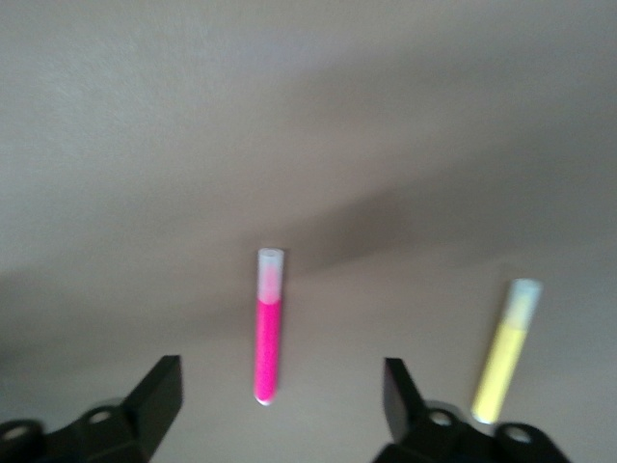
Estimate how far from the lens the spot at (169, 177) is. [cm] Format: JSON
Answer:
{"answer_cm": 22.9}
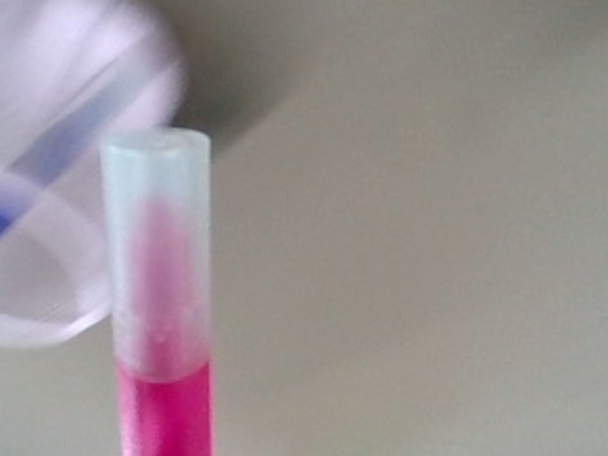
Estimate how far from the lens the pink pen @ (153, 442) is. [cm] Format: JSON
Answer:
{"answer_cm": 12.9}
